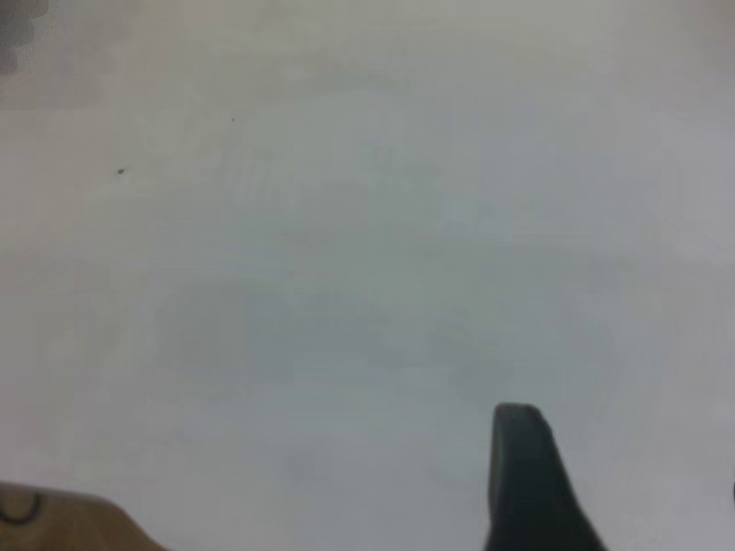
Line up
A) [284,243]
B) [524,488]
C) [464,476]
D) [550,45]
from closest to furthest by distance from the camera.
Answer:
[524,488] < [464,476] < [284,243] < [550,45]

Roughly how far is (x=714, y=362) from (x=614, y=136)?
0.195 m

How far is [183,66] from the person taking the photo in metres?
0.602

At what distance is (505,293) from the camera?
1.596 ft

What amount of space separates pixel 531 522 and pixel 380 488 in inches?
13.70

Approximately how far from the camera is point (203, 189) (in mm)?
536

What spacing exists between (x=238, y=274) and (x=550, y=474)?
416 mm

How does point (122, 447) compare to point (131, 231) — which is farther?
point (131, 231)

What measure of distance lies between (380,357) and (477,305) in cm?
7.7

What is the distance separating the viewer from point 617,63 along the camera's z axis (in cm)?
59.2

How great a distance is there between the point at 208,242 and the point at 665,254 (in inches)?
12.90

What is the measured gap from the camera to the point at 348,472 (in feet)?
1.401

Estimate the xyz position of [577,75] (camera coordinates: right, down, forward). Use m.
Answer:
(0.180, -0.172, 0.587)

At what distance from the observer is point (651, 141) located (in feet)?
1.805

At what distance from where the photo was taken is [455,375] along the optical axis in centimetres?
45.7

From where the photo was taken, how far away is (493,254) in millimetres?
502

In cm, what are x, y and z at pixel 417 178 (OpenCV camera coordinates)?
(4.3, -7.9, 53.8)

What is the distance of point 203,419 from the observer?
0.446 meters

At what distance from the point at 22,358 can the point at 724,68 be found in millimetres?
588

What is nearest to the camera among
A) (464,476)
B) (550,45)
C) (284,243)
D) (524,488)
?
(524,488)

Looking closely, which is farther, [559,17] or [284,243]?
[559,17]

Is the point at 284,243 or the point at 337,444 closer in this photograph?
the point at 337,444

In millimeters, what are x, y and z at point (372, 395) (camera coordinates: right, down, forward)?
(7, 74, 451)
